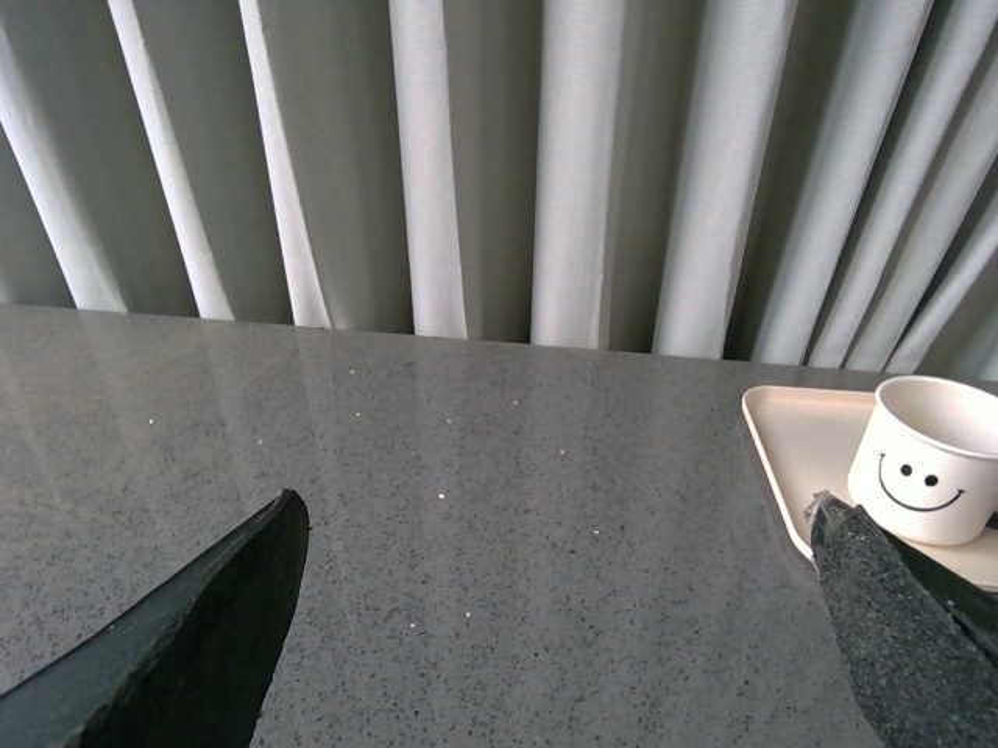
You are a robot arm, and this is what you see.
Prompt: Relative to the gripper, how far over to the left or right is the mug?
A. left: 26.4 cm
B. right: 26.4 cm
Response: B.

Prompt: How far should I advance the hand so its fingertips are level with the mug?
A. 14.9 cm
B. 23.4 cm
C. 36.9 cm
D. 58.1 cm
Response: B.

